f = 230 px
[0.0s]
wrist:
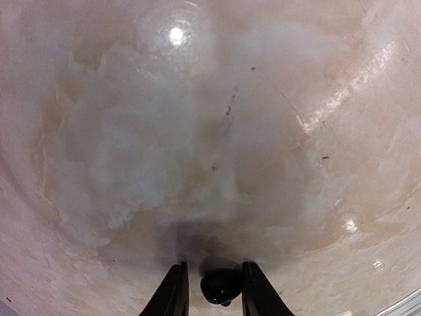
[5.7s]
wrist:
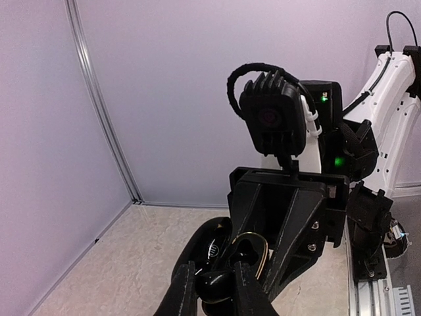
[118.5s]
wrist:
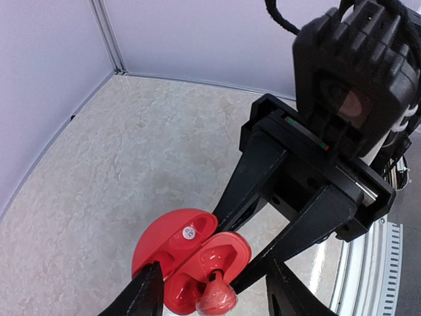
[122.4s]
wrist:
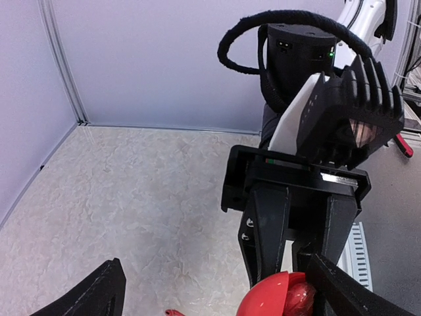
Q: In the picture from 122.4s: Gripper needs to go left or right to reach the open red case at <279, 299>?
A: right
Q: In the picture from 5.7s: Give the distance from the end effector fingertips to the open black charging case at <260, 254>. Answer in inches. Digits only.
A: 1.3
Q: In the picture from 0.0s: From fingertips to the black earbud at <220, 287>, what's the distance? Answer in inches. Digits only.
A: 0.3
